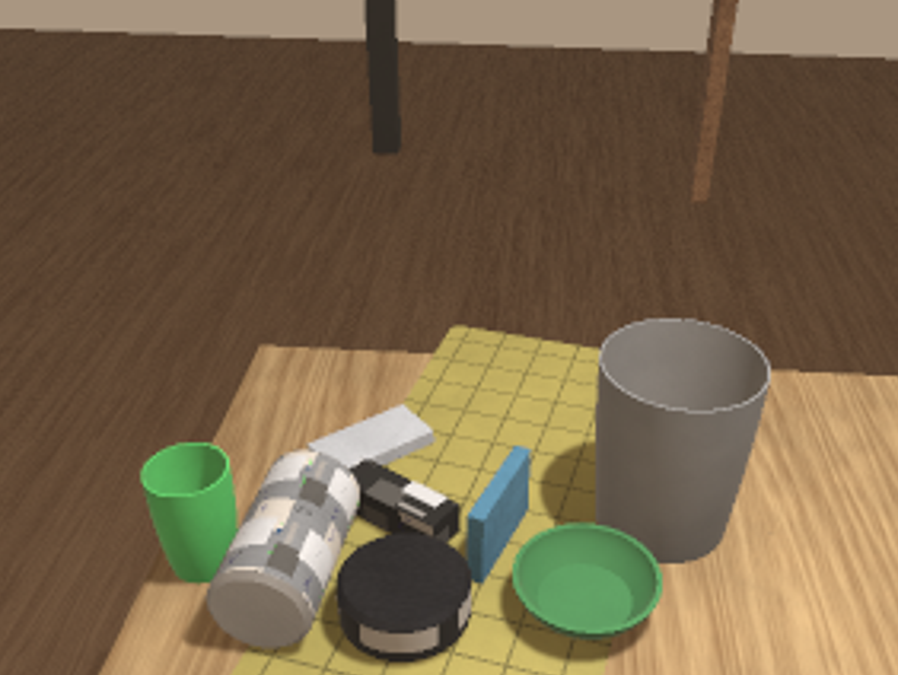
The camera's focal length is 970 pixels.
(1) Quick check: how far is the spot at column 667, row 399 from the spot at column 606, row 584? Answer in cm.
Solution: 14.7 centimeters
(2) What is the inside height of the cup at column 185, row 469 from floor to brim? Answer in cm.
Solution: 7.8 centimeters
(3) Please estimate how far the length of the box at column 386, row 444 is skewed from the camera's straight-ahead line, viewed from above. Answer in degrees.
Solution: 55 deg
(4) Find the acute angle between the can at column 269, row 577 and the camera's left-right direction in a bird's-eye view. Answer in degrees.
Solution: 80 deg
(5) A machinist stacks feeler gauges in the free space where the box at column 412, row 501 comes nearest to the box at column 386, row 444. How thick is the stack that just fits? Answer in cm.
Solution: 1.1 centimeters
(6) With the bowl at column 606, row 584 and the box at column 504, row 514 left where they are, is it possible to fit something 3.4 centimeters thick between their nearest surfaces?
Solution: no
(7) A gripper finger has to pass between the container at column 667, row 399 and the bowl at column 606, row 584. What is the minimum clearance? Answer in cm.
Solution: 0.7 centimeters
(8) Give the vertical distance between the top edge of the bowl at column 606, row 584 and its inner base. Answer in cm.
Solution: 2.1 centimeters
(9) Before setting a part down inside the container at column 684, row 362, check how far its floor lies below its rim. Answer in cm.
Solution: 12.8 centimeters
